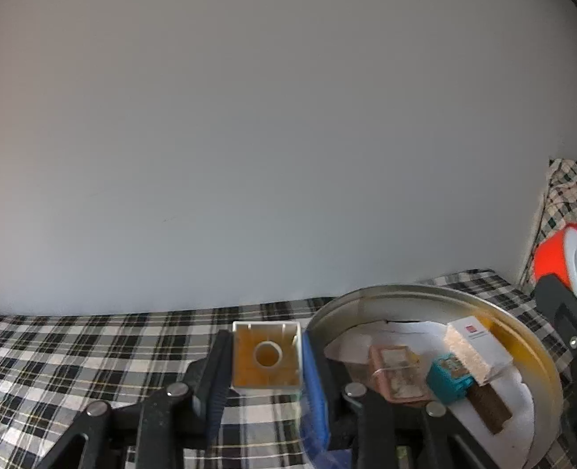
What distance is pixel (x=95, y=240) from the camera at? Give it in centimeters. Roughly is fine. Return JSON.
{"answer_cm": 32}
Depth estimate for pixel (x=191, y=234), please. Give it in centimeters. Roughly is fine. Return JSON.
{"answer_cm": 35}
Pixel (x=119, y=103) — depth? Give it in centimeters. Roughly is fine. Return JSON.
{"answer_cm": 28}
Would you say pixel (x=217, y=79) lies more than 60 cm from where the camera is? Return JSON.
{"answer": false}
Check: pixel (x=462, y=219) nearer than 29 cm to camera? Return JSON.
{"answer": false}
